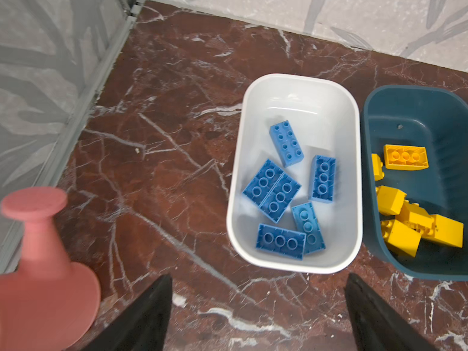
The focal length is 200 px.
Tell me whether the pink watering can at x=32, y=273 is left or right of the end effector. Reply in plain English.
Going by the photo, left.
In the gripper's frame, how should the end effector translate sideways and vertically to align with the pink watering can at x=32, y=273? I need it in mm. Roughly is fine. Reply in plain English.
Go 225 mm to the left and 90 mm down.
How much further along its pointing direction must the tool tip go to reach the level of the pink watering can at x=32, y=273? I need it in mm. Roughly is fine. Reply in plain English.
About 81 mm, forward only.
